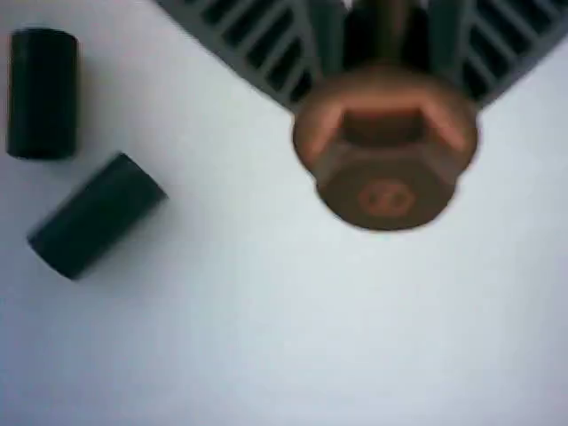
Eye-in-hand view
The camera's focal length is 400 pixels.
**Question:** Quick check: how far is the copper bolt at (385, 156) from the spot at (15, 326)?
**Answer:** Approximately 27.6 cm

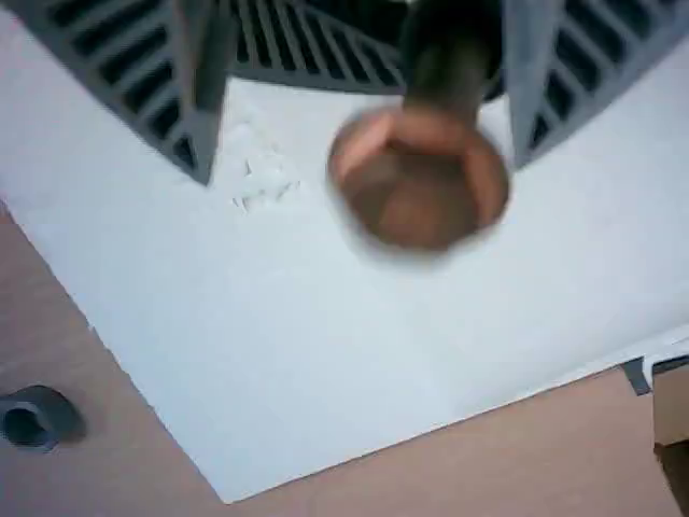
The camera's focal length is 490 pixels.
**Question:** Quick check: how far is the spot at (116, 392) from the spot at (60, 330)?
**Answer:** Approximately 4.9 cm

